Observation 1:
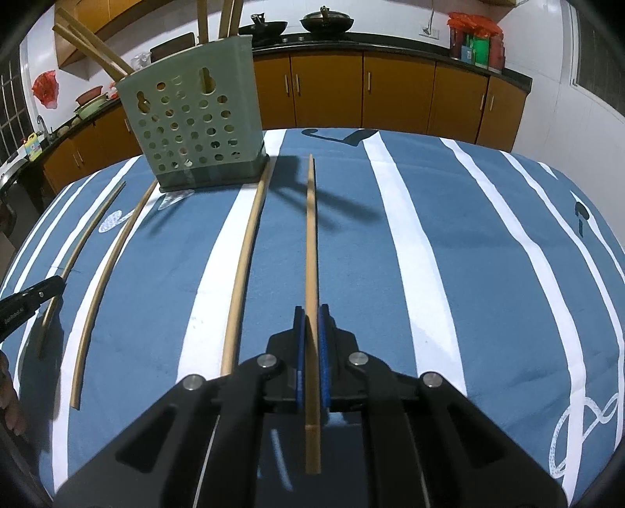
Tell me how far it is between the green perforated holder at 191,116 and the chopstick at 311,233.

Roughly 0.150 meters in a straight line.

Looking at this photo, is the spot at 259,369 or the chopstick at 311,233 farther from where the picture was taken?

Farther: the chopstick at 311,233

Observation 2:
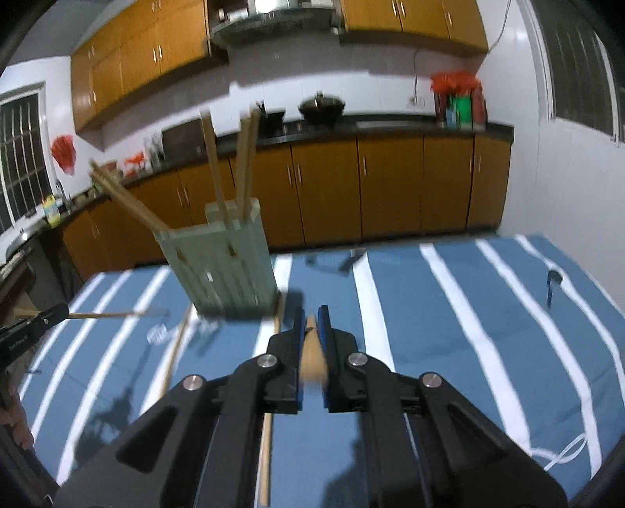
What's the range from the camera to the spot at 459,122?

The camera is 1.341 meters from the spot at 459,122.

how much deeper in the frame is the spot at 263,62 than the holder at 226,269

Close to 1.119 meters.

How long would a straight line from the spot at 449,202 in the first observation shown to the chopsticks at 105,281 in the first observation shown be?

Close to 0.322 meters.

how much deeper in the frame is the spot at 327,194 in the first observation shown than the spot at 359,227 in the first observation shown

Just about 0.029 meters.

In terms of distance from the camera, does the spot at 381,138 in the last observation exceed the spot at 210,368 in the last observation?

yes

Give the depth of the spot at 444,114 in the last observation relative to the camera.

1.422 meters or so.

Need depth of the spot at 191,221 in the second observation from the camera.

The camera is 1.513 meters from the spot at 191,221 in the second observation.

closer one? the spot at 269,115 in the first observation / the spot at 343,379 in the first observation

The spot at 343,379 in the first observation is the nearer one.

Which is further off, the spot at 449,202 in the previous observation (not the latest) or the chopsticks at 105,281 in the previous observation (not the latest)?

The spot at 449,202 in the previous observation (not the latest) sits farther back.

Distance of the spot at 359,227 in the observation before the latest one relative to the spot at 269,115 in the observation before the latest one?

About 1.299 meters.

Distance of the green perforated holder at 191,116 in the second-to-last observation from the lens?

Roughly 0.167 meters from the viewpoint.

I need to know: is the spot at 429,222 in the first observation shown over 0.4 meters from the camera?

no

